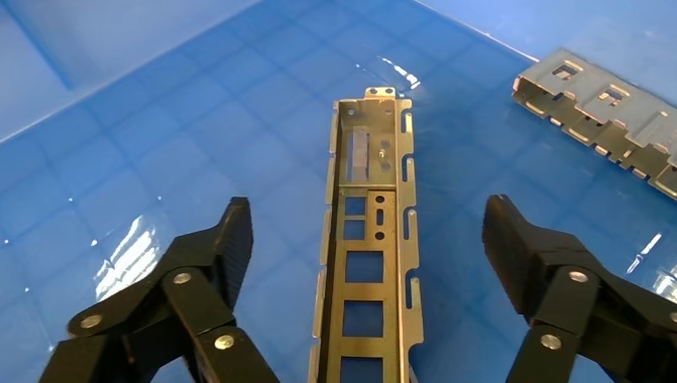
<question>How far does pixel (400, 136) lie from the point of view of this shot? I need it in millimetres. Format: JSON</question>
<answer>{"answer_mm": 174}</answer>
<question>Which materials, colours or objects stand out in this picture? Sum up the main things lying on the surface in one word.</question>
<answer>Brackets</answer>
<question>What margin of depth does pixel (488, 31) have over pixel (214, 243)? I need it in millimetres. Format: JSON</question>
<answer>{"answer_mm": 113}</answer>
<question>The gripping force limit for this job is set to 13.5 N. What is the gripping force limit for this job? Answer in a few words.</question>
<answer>13.5 N</answer>
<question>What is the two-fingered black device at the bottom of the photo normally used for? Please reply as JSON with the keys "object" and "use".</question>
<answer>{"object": "gripper", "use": "grasping and holding objects"}</answer>
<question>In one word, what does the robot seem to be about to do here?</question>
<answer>Grasping</answer>
